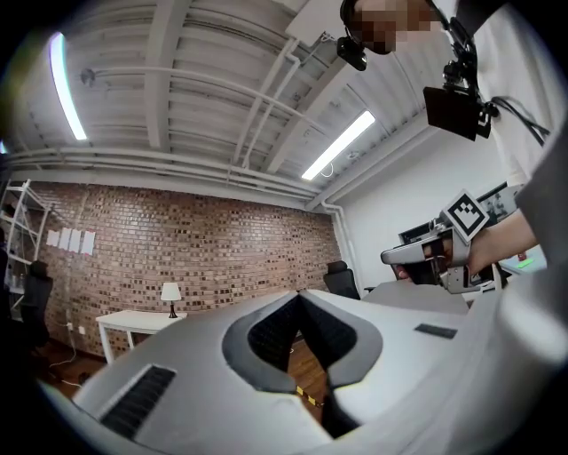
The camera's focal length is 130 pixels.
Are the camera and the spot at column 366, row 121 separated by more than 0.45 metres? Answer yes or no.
Yes.
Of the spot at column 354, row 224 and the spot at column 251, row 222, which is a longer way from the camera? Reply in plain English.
The spot at column 354, row 224 sits farther back.
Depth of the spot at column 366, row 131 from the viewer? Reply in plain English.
That's 1.65 metres.
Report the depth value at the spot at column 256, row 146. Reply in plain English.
Depth: 1.80 metres.
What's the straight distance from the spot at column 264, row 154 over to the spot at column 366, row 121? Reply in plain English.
Straight line: 1.49 metres.
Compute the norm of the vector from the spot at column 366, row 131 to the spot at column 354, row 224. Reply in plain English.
Approximately 1.71 metres.
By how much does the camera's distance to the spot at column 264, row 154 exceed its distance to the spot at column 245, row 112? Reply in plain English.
0.68 metres.
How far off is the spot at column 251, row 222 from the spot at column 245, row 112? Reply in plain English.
1.53 metres or so.
